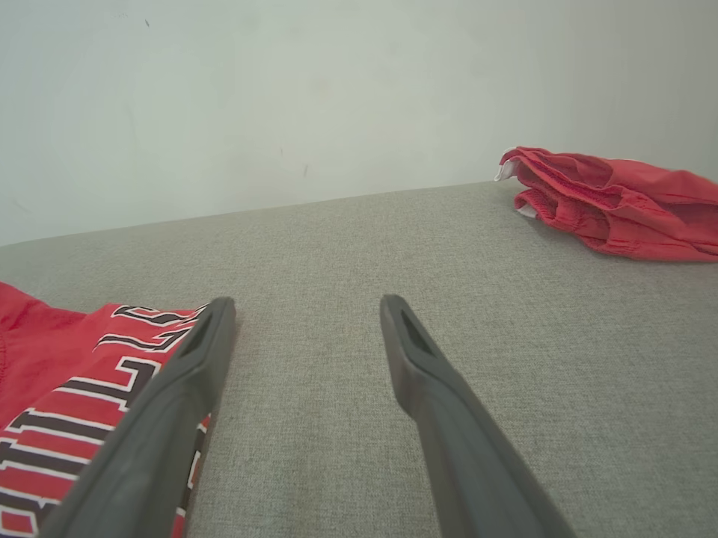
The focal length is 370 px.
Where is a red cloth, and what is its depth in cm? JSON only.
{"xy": [649, 205], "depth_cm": 23.6}
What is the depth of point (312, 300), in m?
0.27
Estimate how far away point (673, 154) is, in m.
0.54
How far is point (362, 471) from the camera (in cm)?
16.8
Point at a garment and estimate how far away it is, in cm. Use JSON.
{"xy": [13, 395], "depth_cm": 19.8}
